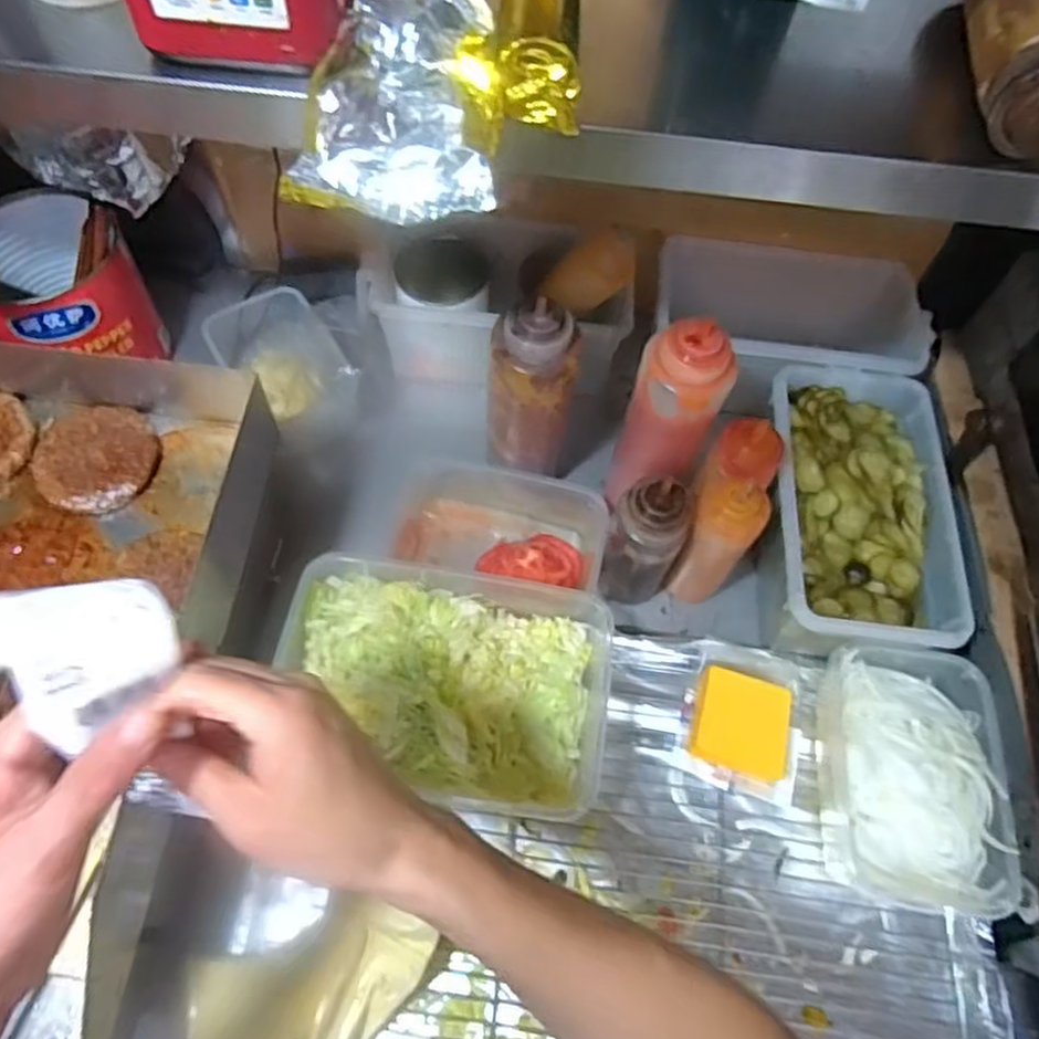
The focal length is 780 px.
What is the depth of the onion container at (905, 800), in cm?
67.5
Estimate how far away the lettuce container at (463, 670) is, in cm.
68.1
